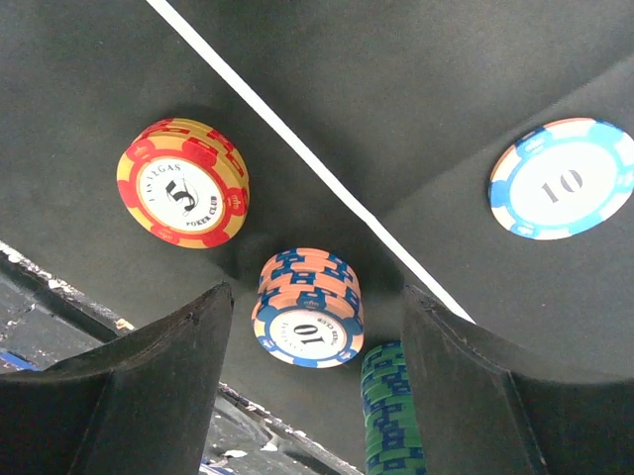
[request] In which direction and by how much should the end effector translate sideways to align with the blue-and-white chip at (565, 177) in centimetres? No need to be exact. Positive means right.
[reply] 7
